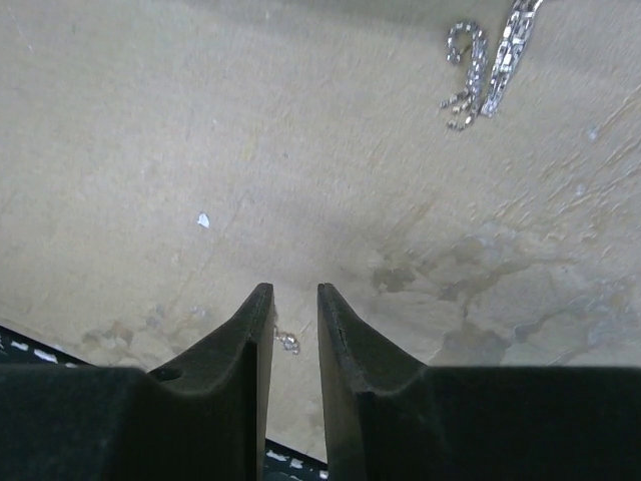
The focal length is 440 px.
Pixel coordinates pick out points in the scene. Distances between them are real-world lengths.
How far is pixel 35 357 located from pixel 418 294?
19.2cm

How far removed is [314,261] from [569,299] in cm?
9.7

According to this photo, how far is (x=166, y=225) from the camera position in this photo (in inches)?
7.17

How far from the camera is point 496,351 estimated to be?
0.581 ft

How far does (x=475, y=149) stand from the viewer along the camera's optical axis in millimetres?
155

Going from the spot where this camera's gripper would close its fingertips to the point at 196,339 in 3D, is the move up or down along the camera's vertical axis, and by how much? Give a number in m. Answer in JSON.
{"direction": "down", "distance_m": 0.028}

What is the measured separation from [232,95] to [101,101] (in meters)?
0.055

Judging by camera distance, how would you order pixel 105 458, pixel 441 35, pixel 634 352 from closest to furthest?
pixel 105 458 → pixel 441 35 → pixel 634 352

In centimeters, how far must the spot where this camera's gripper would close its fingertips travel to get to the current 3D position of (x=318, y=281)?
3.1

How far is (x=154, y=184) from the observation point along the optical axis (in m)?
0.177

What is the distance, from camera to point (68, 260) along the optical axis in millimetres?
195

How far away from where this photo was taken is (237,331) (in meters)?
0.098

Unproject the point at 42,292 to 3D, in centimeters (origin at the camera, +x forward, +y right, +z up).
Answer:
(20.4, -13.5, -2.5)

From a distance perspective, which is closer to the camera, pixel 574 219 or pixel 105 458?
pixel 105 458

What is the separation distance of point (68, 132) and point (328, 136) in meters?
0.109

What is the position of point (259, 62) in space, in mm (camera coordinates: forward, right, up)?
(156, -22, 64)

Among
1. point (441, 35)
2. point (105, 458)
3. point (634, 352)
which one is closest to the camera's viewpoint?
point (105, 458)

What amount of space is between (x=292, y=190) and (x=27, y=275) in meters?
0.140

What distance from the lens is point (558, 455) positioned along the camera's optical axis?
1.20 inches

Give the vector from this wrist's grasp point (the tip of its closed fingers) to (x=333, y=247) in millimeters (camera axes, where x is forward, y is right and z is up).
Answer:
(25, 14, 15)

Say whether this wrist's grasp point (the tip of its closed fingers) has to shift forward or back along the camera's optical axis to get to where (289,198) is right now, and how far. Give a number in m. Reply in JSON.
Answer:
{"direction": "forward", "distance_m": 0.021}

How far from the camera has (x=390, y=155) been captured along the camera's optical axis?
0.523 feet

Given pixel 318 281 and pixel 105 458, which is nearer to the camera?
pixel 105 458

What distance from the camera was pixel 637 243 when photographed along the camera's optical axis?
0.156 meters

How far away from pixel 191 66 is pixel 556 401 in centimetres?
16.2

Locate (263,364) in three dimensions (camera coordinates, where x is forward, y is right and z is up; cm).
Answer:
(11.6, -1.5, -3.3)
